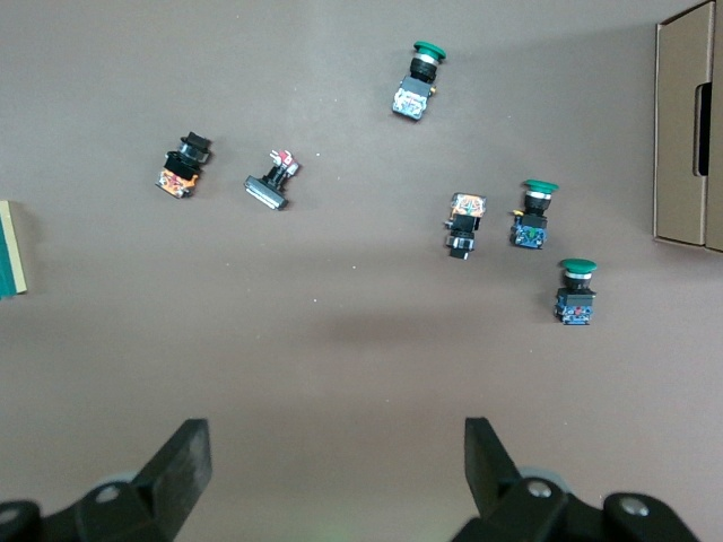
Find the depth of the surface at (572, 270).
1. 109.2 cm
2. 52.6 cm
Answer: 2.
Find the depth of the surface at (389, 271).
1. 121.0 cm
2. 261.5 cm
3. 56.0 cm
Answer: 3.
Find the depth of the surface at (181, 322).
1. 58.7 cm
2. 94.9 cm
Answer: 1.
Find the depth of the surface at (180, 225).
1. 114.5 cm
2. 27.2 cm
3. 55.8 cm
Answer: 3.
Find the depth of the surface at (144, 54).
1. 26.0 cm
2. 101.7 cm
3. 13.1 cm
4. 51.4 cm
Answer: 4.
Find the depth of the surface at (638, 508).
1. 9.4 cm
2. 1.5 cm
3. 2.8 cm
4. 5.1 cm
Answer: 1.
